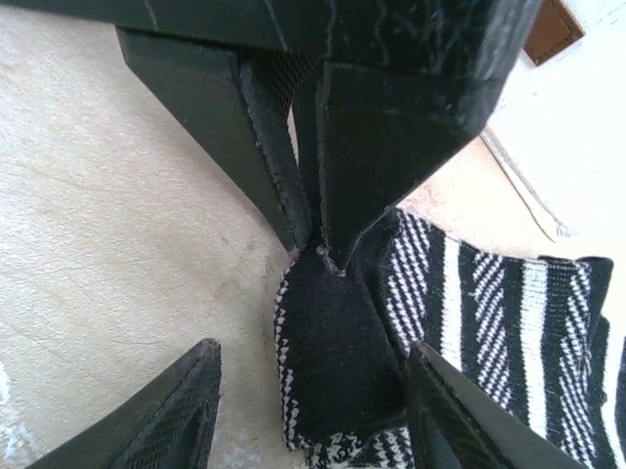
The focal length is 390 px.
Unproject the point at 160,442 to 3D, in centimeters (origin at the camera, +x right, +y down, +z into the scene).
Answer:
(-2.5, 3.5, 6.4)

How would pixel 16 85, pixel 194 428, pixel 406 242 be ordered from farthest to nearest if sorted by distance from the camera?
1. pixel 406 242
2. pixel 16 85
3. pixel 194 428

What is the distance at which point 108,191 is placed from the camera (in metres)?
0.10

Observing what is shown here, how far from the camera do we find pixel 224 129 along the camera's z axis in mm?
64

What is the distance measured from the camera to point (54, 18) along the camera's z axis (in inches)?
4.47

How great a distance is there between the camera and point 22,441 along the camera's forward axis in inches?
3.17

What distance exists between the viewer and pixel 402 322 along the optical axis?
129 millimetres

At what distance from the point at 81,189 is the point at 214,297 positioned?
0.05 metres

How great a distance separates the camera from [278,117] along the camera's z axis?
6.8 centimetres

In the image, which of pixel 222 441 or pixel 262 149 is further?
pixel 222 441

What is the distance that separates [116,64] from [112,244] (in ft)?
0.19

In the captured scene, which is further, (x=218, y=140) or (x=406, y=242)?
(x=406, y=242)

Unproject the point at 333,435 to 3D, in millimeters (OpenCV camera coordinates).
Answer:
(5, 50, 93)

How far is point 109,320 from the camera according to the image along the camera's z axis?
0.10 meters

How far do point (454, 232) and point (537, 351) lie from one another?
0.06 meters

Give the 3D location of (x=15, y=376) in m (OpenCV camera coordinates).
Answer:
(-0.064, 0.032, 0.083)

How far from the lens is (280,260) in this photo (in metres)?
0.12

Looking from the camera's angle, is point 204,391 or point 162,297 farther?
point 162,297

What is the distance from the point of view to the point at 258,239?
0.12 meters

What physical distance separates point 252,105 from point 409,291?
0.10 meters

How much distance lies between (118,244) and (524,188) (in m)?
0.20

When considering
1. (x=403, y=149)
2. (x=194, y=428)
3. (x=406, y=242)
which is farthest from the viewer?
(x=406, y=242)
